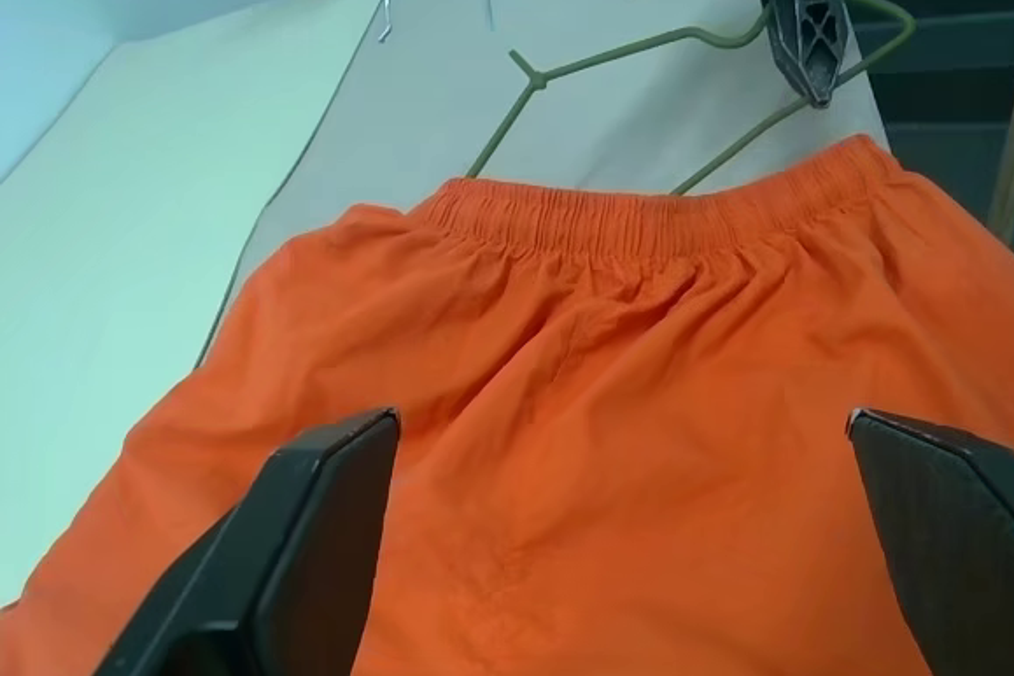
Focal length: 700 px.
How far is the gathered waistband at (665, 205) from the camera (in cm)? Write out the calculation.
True size ~ 18.9 cm
Opposite edges: (447, 229), (880, 182)
Apparent size = sqrt((880 - 447)**2 + (229 - 182)**2) = 436 px
Distance = focal length * true size / apparent size = 700 * 18.9 / 436 = 30.3 cm
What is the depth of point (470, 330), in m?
0.302
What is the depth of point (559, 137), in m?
0.418
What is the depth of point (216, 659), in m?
0.061
